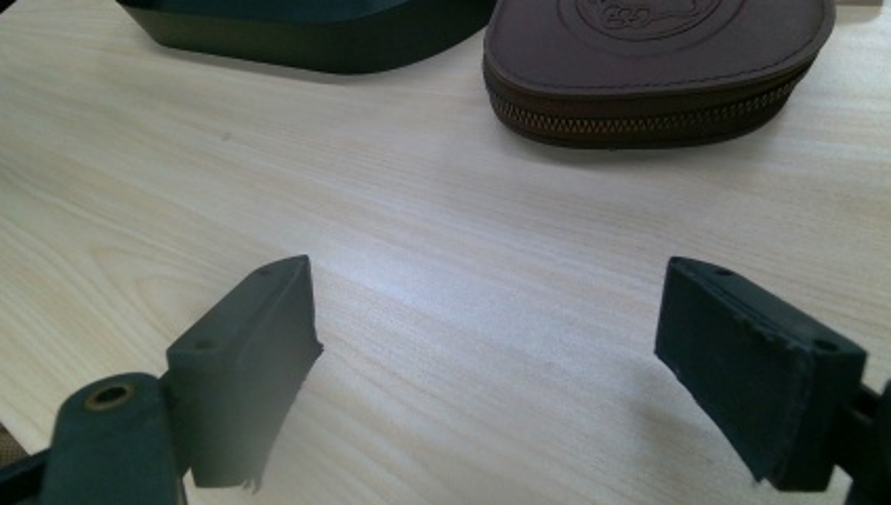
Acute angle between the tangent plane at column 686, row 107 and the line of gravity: 3°
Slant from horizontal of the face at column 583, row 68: 2°
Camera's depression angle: 57°
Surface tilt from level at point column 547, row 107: 86°
